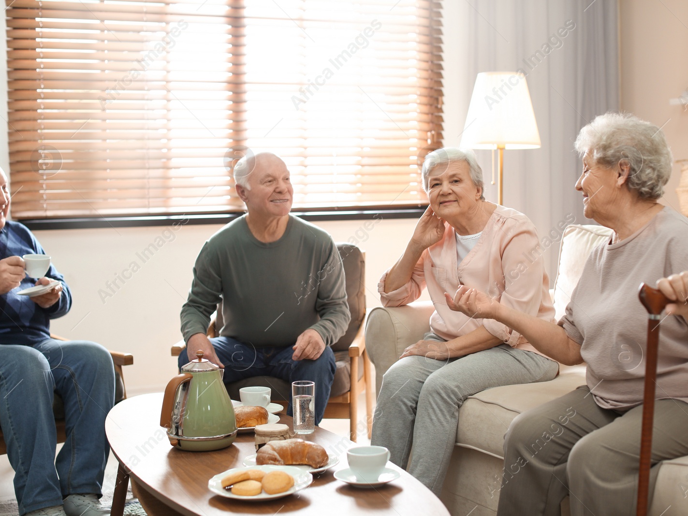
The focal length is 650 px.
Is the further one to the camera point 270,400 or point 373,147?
point 373,147

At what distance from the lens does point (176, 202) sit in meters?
3.49

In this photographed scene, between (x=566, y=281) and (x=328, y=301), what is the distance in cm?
86

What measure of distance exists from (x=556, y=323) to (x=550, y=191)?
2.31 metres

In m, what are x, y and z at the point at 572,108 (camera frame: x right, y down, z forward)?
(1.39, -0.91, 3.94)

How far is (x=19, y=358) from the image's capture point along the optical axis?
2.03 m

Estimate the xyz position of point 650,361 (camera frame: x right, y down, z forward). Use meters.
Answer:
(0.55, 0.18, 1.16)

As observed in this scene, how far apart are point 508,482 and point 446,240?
0.87 meters

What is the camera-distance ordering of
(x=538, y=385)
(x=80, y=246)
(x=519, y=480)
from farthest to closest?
(x=80, y=246) > (x=538, y=385) > (x=519, y=480)

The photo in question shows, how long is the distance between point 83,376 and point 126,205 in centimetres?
145

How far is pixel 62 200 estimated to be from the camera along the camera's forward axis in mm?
3300

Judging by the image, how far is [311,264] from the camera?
2.46 m

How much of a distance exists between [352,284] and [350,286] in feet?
0.04

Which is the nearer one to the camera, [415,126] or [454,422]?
[454,422]

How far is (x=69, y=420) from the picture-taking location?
209 centimetres

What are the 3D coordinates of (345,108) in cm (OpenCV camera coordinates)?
(1, -85, 368)

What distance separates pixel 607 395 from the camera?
1576 millimetres

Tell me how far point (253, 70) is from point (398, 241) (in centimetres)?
127

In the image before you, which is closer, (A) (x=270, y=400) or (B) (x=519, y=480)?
(B) (x=519, y=480)

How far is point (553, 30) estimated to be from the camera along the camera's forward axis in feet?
12.8

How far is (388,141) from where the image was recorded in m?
3.77

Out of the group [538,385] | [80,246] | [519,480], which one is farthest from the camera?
[80,246]

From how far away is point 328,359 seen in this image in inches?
88.5
